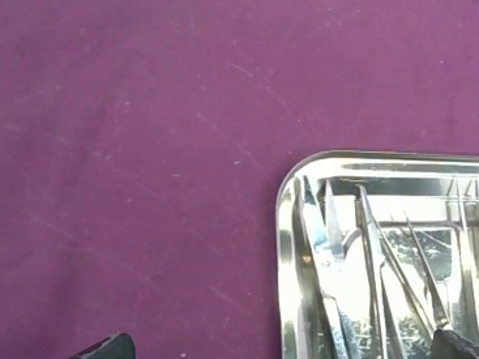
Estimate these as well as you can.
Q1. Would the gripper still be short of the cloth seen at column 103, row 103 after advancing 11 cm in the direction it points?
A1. yes

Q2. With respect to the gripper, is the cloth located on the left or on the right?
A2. left

